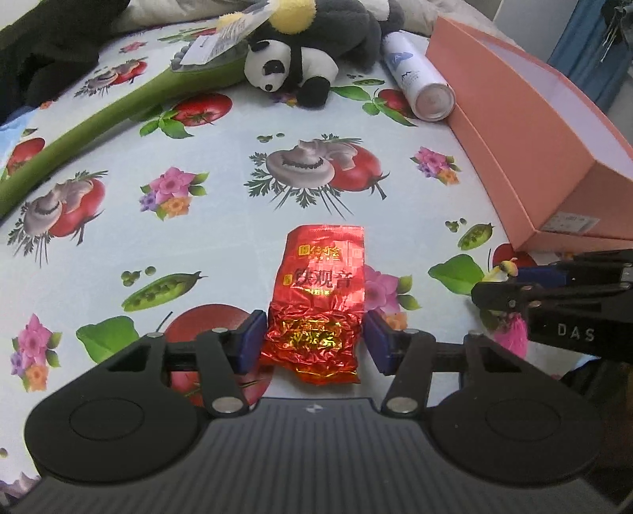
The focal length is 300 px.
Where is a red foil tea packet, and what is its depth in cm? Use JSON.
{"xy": [323, 292], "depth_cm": 16.3}
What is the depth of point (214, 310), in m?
0.174
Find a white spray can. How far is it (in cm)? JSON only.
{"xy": [419, 82], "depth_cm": 29.7}
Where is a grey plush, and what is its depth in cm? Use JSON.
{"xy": [340, 28], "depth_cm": 27.6}
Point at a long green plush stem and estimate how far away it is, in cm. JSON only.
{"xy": [99, 122], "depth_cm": 22.8}
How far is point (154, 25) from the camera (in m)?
0.435
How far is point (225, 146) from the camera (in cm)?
25.3
